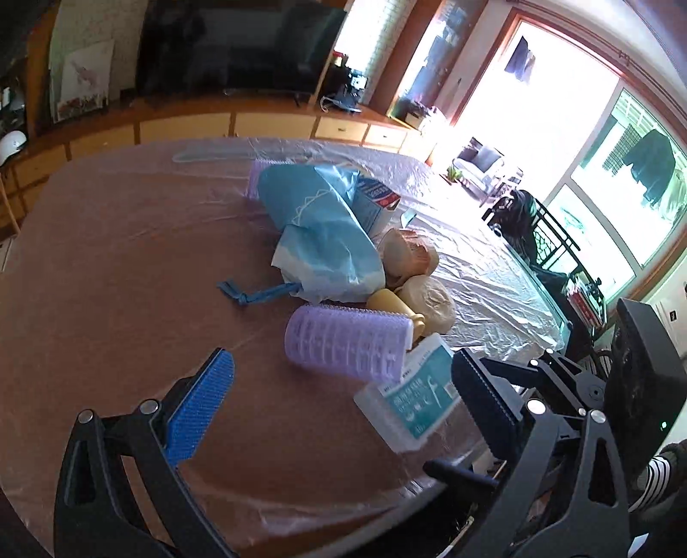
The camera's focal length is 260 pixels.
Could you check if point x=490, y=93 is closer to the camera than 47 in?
no
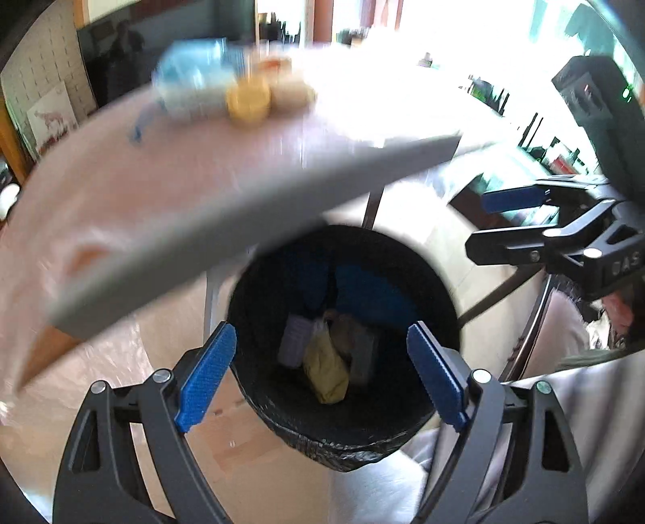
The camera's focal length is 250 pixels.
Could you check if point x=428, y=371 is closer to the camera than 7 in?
yes
